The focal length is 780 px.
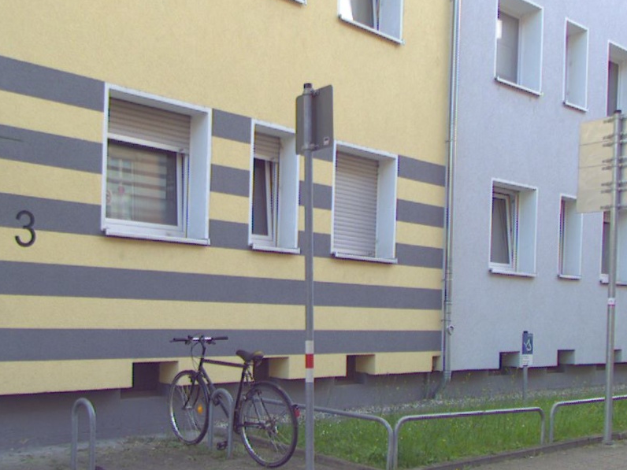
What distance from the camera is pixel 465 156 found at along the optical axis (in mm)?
11659

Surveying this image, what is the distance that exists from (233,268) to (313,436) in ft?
6.56

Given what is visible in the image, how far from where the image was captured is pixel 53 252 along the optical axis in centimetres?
678

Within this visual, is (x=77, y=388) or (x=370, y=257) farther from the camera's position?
(x=370, y=257)

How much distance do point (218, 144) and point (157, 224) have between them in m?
1.04

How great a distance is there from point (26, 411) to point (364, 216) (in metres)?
5.26

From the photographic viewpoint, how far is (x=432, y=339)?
430 inches

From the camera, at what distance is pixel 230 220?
8.32 metres

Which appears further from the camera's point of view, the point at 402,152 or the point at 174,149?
the point at 402,152

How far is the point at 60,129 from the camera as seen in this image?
6880mm

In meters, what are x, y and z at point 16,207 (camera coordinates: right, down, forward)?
(-2.54, -0.24, 6.53)

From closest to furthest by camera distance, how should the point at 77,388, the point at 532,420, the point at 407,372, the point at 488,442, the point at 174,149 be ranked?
1. the point at 77,388
2. the point at 488,442
3. the point at 174,149
4. the point at 532,420
5. the point at 407,372

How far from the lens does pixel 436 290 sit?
36.2 feet

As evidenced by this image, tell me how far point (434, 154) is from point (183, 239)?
4.53m

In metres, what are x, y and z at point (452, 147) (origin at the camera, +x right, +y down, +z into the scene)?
(1.89, -1.15, 11.32)

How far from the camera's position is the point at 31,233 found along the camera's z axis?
21.6 ft

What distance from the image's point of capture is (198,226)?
8151mm

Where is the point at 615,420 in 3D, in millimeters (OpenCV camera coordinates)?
(3258, 1964, 8791)

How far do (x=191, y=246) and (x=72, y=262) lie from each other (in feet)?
4.62

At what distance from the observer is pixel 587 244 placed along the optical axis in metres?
14.0

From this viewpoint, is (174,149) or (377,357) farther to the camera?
(377,357)

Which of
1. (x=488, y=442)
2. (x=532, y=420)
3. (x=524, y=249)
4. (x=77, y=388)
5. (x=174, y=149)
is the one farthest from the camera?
(x=524, y=249)

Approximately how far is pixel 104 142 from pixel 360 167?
376 cm
